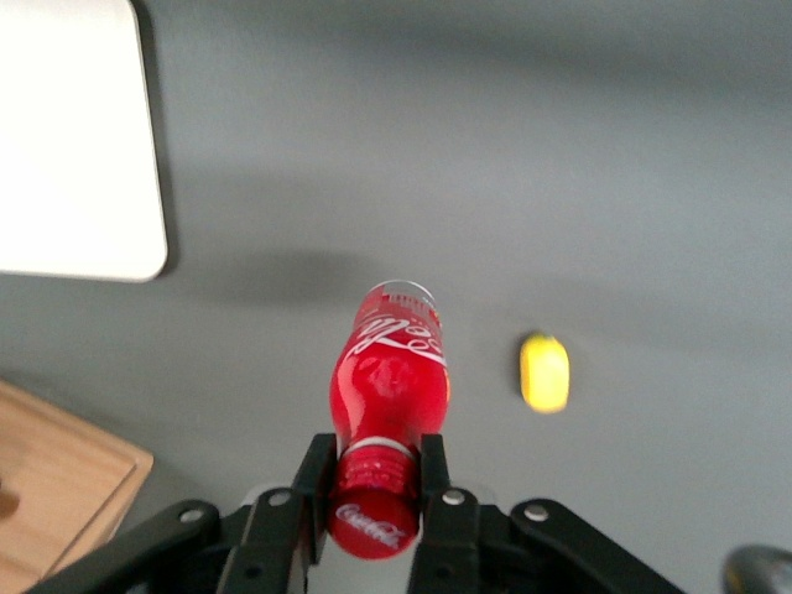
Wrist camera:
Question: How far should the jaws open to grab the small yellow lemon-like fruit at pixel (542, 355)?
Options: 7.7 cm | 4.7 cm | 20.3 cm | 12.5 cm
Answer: 4.7 cm

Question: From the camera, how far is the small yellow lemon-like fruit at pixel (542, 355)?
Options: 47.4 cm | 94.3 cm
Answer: 47.4 cm

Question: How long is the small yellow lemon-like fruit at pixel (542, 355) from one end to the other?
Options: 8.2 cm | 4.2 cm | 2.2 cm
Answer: 8.2 cm

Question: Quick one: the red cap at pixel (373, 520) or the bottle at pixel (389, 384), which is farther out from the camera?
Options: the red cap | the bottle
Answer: the bottle

